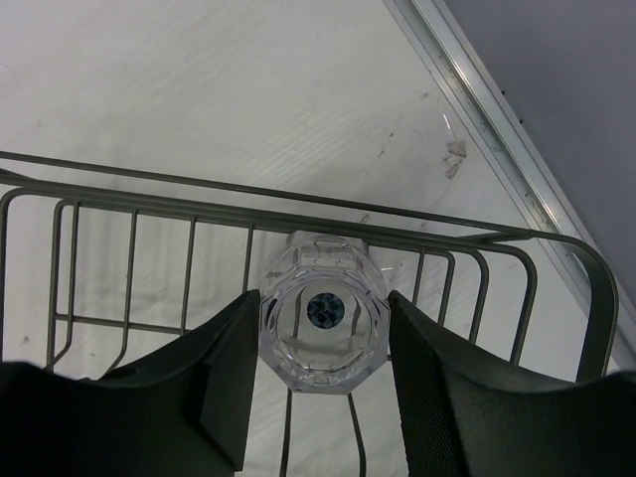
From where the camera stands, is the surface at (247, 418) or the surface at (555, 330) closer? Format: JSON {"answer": "surface at (247, 418)"}
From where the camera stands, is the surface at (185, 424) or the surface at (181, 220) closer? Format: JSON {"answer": "surface at (185, 424)"}
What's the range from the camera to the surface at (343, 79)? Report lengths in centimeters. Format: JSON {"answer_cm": 21.5}
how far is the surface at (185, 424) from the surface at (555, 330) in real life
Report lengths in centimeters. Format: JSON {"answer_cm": 24.0}
